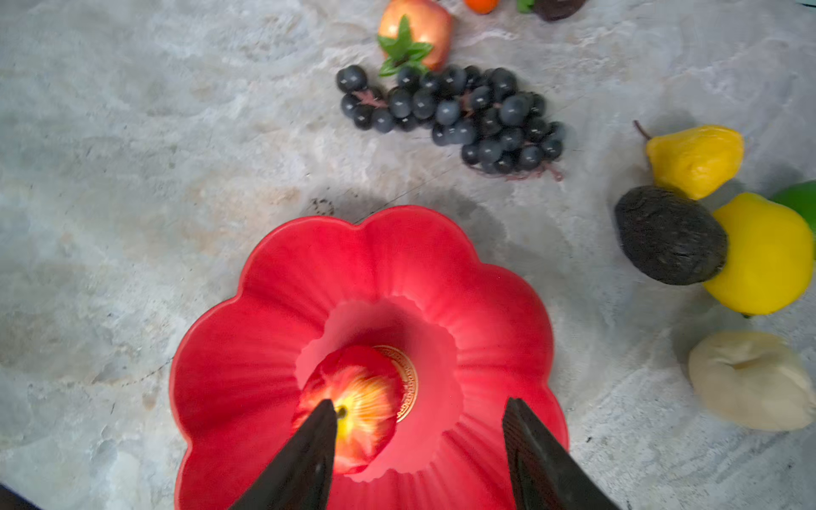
In an upside-down mirrored copy of this picture, flipped only top to bottom, which half holds the cream pear @ column 750, row 379: right or left? right
If the red apple and the avocado traded places, would the red apple then be on the right or left of the avocado in the photo? right
To bring the avocado to the middle of the view, should the viewport pan left or right? right
Does a tool sliding straight from the cream pear @ column 750, row 379 to the red apple move toward the image's right edge? no
